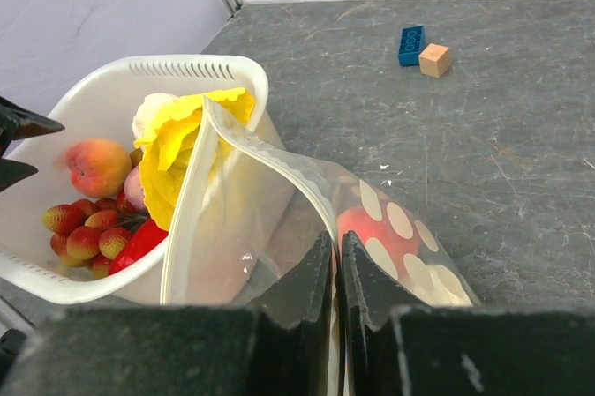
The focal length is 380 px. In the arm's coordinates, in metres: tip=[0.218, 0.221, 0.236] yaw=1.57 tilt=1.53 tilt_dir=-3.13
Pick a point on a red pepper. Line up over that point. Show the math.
Red pepper: at (148, 235)
Where the gripper would land: (421, 367)
Error right in the picture ≈ -0.257 m
Error up in the picture ≈ 0.129 m
Picture right, in the arm's axes = (cos(yaw), sin(yaw)) = (cos(1.57), sin(1.57)) = (0.001, 1.000)
Picture up, in the arm's axes = (-sin(yaw), cos(yaw)) = (-1.000, 0.001)
Move = error right · picture right + error up · picture up = -0.257 · (0.001, 1.000) + 0.129 · (-1.000, 0.001) = (-0.129, -0.257) m
Goal = tip + move = (0.218, 0.221) + (-0.129, -0.257) = (0.089, -0.036) m
Length of the move = √((-0.129)² + (-0.257)²) = 0.288 m
Lined up before the move (within 0.02 m)? 0.288 ≥ 0.02, so no
